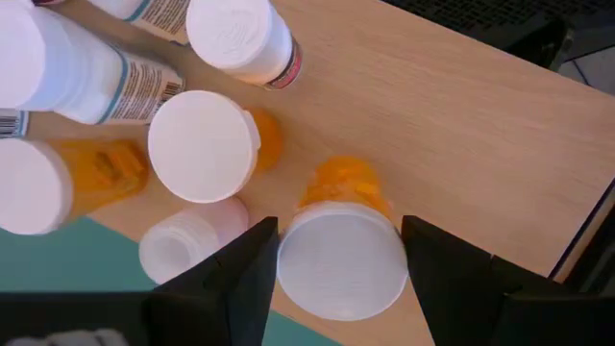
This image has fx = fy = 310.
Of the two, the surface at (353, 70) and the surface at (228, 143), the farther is the surface at (353, 70).
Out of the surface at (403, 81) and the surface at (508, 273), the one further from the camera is the surface at (403, 81).
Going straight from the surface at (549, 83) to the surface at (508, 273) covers 141 millimetres.
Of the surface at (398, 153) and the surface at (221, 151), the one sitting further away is the surface at (398, 153).
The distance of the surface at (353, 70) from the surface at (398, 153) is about 52 millimetres.
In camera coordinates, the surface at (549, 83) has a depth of 158 millimetres.
